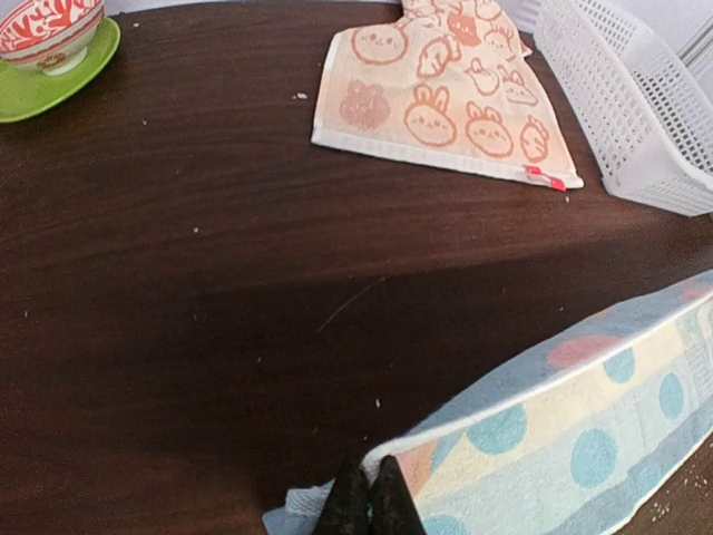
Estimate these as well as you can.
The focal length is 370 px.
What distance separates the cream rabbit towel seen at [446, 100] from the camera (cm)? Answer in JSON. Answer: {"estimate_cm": 30.0}
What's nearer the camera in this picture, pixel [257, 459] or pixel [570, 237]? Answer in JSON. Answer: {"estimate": "pixel [257, 459]"}
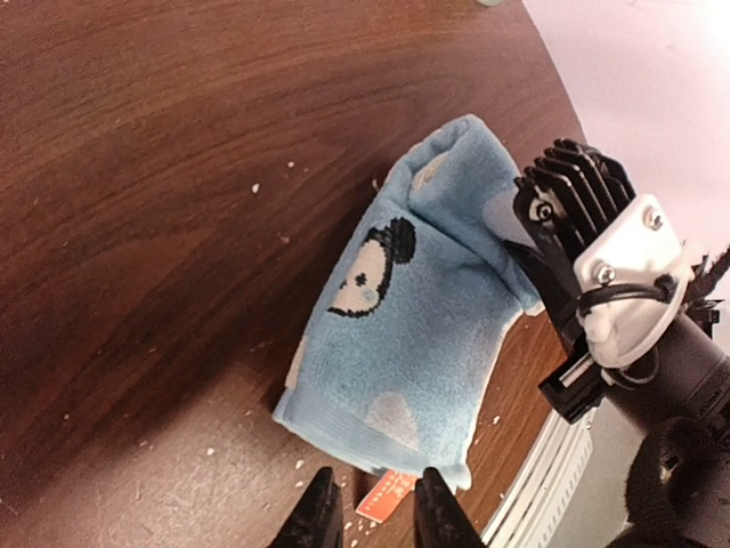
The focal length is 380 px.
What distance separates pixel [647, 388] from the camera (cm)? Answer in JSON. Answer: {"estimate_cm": 12.7}
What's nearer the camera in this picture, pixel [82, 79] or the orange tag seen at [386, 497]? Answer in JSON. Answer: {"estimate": "pixel [82, 79]"}
